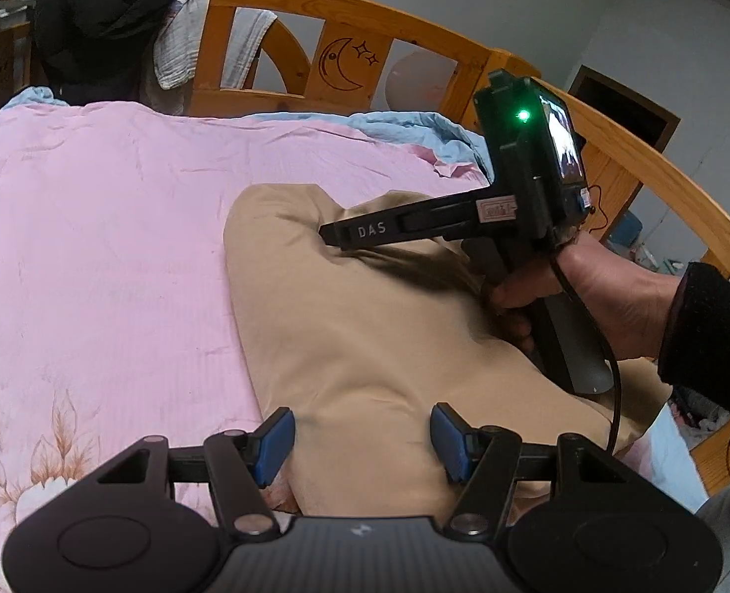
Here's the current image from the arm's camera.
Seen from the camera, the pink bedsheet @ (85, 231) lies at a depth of 252 millimetres.
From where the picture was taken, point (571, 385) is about 193 millimetres away.
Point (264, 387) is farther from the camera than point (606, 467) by 115 millimetres.
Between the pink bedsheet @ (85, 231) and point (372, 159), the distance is 390 millimetres.
